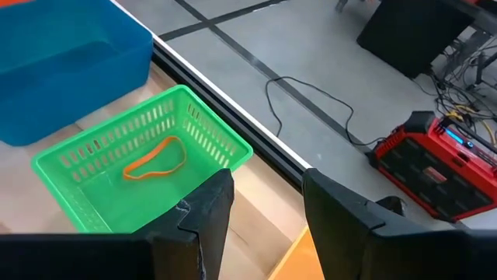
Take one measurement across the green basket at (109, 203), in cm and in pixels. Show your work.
Actual size ≈ 14.9 cm
Edges: (62, 207), (214, 113)
Size in the image = √((214 − 62)² + (207 − 113)²) = 179 px
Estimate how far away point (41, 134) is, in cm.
25.8
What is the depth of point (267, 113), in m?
1.513
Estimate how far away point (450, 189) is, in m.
1.200
